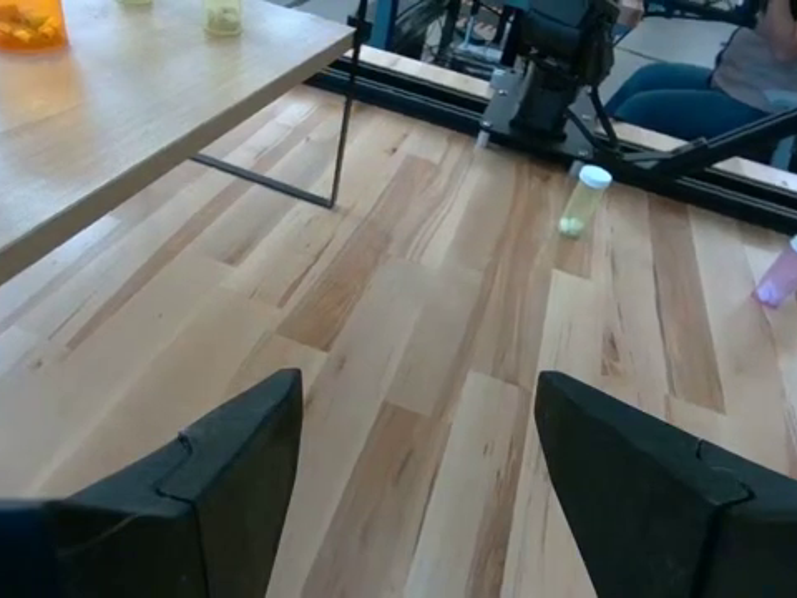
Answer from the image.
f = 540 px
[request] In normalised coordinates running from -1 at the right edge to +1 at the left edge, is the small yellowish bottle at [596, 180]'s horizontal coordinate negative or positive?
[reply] negative
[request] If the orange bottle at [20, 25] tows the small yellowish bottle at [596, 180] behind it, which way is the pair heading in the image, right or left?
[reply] left
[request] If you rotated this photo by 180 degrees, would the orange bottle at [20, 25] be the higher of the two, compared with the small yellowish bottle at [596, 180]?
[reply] no
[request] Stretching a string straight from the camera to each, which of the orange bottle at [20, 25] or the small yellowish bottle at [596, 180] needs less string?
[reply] the orange bottle
